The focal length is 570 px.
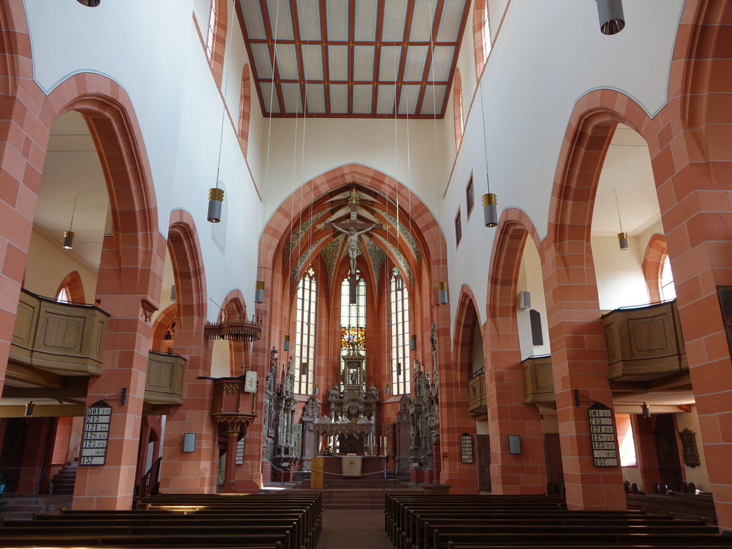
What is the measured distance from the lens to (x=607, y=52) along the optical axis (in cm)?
737

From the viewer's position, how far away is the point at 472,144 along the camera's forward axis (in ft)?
49.5

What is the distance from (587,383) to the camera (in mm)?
8648

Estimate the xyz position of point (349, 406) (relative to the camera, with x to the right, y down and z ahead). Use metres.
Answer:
(-0.77, 6.28, 27.23)

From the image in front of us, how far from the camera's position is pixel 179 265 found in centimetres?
1238

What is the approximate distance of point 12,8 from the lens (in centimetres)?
566

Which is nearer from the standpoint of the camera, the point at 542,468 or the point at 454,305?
the point at 542,468

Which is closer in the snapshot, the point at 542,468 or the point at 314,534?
the point at 314,534

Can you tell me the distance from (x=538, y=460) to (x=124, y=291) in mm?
9035

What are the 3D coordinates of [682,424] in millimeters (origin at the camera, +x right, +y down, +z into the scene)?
(8612, 4087, 15555)

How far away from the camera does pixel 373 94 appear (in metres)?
19.6

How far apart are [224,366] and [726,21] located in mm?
17115

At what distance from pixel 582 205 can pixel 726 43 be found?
3684mm

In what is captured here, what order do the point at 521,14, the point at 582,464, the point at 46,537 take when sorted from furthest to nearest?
1. the point at 521,14
2. the point at 582,464
3. the point at 46,537

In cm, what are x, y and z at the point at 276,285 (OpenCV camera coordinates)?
(-346, 41, 2216)

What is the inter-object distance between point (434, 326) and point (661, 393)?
28.7 feet

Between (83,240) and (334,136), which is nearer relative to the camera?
(83,240)

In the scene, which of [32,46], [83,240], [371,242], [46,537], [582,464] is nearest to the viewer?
[46,537]

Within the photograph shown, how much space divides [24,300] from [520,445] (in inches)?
387

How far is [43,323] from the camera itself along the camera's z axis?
773 centimetres

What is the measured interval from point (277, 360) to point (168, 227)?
13.0 m

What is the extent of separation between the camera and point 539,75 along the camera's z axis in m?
9.94

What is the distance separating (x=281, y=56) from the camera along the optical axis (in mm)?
17672
